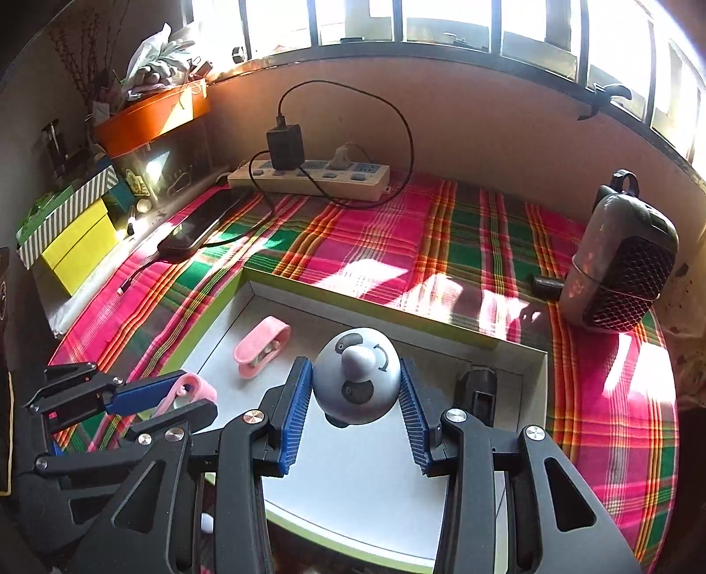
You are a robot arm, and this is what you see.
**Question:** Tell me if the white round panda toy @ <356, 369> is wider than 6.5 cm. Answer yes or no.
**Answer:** no

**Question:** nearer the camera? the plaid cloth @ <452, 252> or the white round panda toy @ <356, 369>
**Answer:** the white round panda toy

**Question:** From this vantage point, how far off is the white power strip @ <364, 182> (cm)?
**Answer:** 32.5 cm

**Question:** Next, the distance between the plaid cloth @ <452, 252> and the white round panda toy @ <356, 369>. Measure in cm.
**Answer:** 20.8 cm

